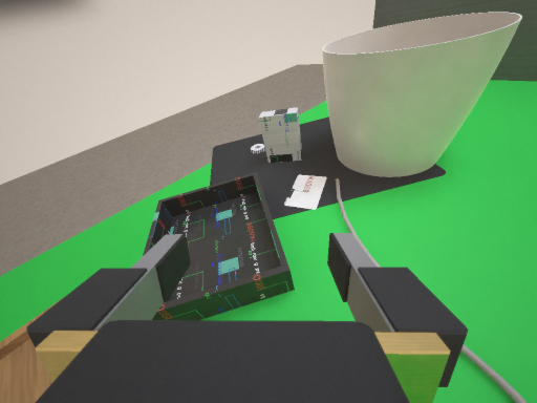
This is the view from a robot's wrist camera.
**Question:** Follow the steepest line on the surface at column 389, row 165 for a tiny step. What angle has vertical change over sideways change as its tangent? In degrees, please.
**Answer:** 78

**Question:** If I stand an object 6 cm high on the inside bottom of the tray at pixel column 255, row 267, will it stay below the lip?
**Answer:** No.

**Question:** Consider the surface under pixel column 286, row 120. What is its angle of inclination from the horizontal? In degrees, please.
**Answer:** 89

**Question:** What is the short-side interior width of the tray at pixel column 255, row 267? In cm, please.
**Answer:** 16

